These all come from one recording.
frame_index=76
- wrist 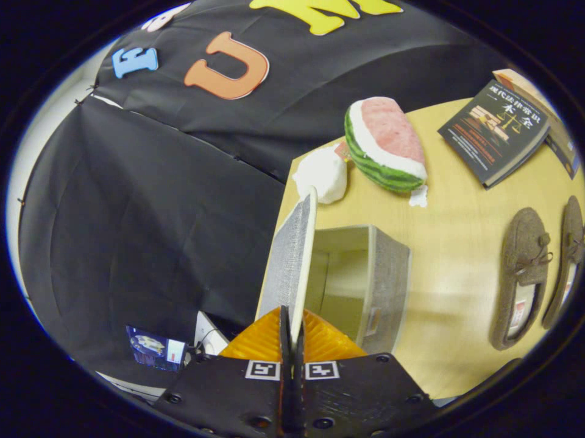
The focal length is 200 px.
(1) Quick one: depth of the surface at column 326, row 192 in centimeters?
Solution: About 45.7 centimeters.
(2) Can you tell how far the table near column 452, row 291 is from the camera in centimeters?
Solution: About 21.3 centimeters.
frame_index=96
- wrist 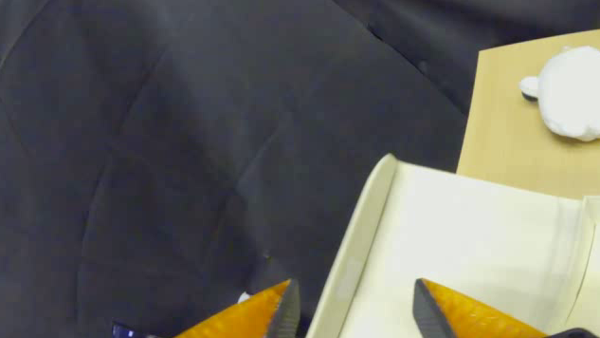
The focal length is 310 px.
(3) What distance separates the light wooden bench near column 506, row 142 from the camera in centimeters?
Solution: About 45.6 centimeters.
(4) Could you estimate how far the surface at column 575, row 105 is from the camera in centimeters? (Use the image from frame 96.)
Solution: About 28.5 centimeters.
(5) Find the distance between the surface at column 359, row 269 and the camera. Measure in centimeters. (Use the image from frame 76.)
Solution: About 37.3 centimeters.
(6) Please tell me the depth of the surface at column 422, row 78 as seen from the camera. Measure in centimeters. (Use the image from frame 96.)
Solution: About 87.7 centimeters.
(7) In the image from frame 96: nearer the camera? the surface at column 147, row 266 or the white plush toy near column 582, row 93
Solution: The white plush toy near column 582, row 93.
